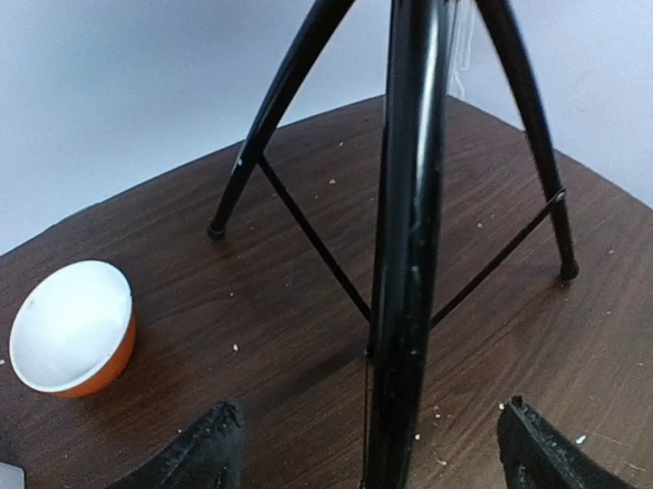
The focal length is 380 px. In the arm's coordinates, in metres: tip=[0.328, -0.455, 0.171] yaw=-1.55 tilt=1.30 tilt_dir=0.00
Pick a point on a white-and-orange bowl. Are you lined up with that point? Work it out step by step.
White-and-orange bowl: at (73, 335)
Spot straight below the gripper: (371, 424)
Gap right in the image: about -0.245 m
Gap up in the image: about 0.087 m
Image right, in the arm's axes = (cos(yaw), sin(yaw)) = (cos(-1.55), sin(-1.55)) = (0.021, -1.000)
Image up, in the arm's axes = (-sin(yaw), cos(yaw)) = (1.000, 0.021)
Move = gap right * image right + gap up * image up = -0.245 * (0.021, -1.000) + 0.087 * (1.000, 0.021) = (0.082, 0.247) m
Goal = tip + move = (0.328, -0.455) + (0.082, 0.247) = (0.410, -0.208) m
Distance to move = sqrt(0.082^2 + 0.247^2) = 0.260 m
Lined up (within 0.02 m)? 0.260 >= 0.02, so no
